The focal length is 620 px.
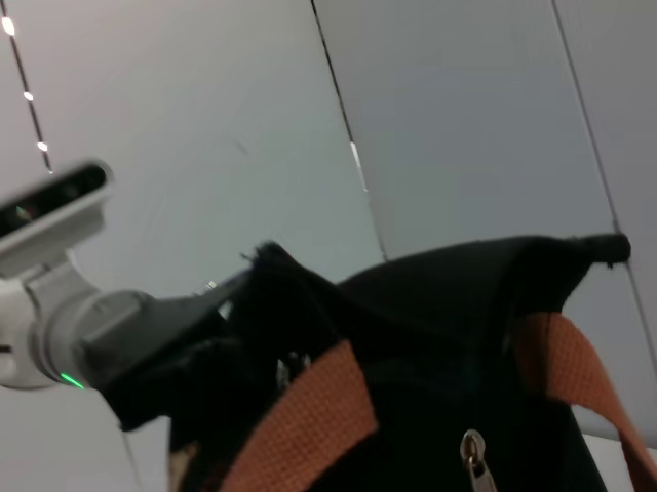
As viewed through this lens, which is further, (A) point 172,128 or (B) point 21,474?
(A) point 172,128

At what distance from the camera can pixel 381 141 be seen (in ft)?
2.727

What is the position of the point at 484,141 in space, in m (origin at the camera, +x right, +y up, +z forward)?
(0.158, 0.113, 0.663)

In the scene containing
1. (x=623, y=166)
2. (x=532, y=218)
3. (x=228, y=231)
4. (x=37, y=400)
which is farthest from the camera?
(x=228, y=231)

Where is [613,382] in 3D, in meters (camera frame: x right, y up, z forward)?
(0.260, -0.127, 0.588)

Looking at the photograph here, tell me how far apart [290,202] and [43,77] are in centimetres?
33.5

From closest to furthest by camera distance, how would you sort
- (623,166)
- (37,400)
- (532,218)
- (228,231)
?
1. (623,166)
2. (532,218)
3. (37,400)
4. (228,231)

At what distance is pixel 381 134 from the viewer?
2.714ft

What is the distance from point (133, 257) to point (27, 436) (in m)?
0.232

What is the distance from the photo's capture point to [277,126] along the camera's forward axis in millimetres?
859

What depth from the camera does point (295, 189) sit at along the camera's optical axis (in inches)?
33.81

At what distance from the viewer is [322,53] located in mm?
900

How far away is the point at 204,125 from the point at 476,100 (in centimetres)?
35.7

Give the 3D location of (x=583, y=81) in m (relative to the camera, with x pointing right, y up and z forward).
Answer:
(0.215, 0.144, 0.544)

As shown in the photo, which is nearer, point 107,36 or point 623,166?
point 623,166

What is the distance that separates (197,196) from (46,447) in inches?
13.49

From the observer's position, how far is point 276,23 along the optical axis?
87.5 cm

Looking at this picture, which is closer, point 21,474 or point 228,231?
point 21,474

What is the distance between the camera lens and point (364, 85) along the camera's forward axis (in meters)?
0.835

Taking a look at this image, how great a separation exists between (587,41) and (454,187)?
23.0 cm

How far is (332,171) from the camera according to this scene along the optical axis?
88.5 cm

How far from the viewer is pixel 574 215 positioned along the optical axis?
584 millimetres

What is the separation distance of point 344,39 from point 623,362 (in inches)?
21.25
